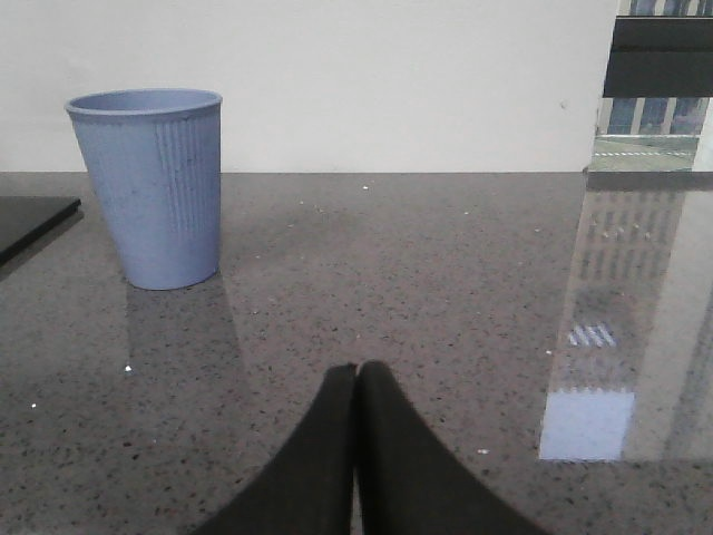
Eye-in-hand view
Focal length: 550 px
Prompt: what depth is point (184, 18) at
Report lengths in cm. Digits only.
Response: 49.5

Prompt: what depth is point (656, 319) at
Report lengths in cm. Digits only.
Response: 31.3

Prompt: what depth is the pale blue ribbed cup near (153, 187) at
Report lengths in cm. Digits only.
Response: 29.5

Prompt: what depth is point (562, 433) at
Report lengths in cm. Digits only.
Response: 22.7

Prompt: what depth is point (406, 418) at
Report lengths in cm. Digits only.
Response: 8.5

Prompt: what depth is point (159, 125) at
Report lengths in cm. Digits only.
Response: 28.0

